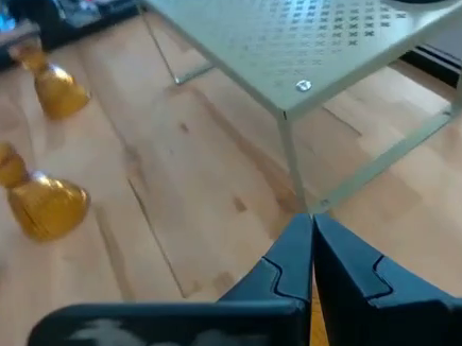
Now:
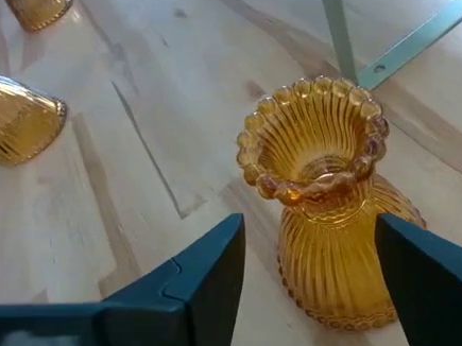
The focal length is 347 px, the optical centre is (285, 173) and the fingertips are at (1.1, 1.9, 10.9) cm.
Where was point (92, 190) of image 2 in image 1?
[112, 269]
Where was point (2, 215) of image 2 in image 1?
[34, 285]
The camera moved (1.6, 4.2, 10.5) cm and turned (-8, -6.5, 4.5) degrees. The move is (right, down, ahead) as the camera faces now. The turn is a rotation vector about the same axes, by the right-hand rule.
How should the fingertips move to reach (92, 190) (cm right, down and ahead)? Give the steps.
Same point in image 1: (112, 269)
Lens distortion: small
Without the rotation = (112, 269) rotated by (8, 6.5, -4.5) degrees = (168, 226)
Parallax in x = 168 − 92 = 76 px
Pixels from centre = 168 − 285 = -117 px
Depth = (focal length × move right − pixels from centre × move ahead) ÷ parallax = (347 × 1.6 − (-117) × 10.5) ÷ 76 = (555.2 − (-1228.5)) ÷ 76 = 1783.7 ÷ 76 = 23.5 cm
Right of the camera = (x − centre x) × depth ÷ focal length = (92 − 285) × 23.5 ÷ 347 = -13.1 cm
Down from the camera = (y − centre y) × depth ÷ focal length = (190 − 173) × 23.5 ÷ 347 = 1.2 cm
From the fingertips = (right, down, depth) − fingertips = (-13.1, 1.2, 23.5) − (1.1, 1.9, 10.9) = (-14.2, -0.7, 12.6) cm
Would the fingertips close on that exact spot? no
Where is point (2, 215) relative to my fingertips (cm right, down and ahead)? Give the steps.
Same point in image 1: (34, 285)
Lens distortion: small
Without the rotation = (34, 285) rotated by (8, 6.5, -4.5) degrees = (104, 244)
Parallax in x = 104 − 2 = 102 px
Pixels from centre = 104 − 285 = -181 px
Depth = (focal length × move right − pixels from centre × move ahead) ÷ parallax = (347 × 1.6 − (-181) × 10.5) ÷ 102 = (555.2 − (-1900.5)) ÷ 102 = 2455.7 ÷ 102 = 24.1 cm
Right of the camera ≈ -19.9 cm
Down from the camera ≈ 3.0 cm
From the fingertips = (right, down, depth) − fingertips = (-19.9, 3.0, 24.1) − (1.1, 1.9, 10.9) = (-21.0, 1.1, 13.2) cm
Would the fingertips close on that exact spot? no
